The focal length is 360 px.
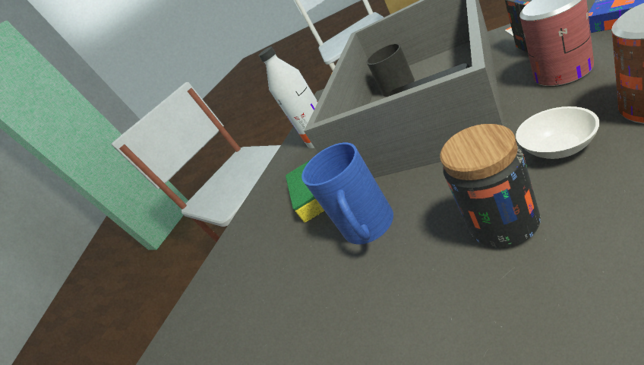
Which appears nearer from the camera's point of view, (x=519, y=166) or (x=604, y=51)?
(x=519, y=166)

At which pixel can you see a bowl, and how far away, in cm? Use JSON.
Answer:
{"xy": [557, 131], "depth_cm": 44.6}

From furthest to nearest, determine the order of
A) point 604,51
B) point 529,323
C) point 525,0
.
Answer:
point 525,0
point 604,51
point 529,323

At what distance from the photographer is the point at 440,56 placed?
0.77 m

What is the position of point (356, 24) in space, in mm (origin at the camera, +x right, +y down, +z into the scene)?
(228, -1038, 2374)

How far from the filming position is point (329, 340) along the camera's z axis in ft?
1.32

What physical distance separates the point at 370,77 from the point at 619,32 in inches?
19.80

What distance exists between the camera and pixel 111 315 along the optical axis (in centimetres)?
218.5

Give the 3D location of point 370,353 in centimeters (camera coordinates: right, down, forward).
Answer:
(4.9, 17.4, 36.6)

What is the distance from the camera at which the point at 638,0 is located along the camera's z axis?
0.52 m

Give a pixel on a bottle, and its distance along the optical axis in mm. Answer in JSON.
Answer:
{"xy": [289, 92], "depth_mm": 690}

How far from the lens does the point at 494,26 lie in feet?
7.82

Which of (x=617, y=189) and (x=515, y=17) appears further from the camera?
(x=515, y=17)

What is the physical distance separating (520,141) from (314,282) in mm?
312

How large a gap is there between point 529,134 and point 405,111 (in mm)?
156

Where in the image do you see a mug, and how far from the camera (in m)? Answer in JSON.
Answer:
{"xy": [389, 68], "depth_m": 0.710}

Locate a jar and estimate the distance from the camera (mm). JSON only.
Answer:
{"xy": [491, 185], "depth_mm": 320}

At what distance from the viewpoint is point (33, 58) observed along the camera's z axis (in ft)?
6.84

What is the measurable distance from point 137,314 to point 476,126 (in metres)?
2.22

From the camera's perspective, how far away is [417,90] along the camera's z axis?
1.515ft

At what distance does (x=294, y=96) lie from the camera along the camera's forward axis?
695 millimetres
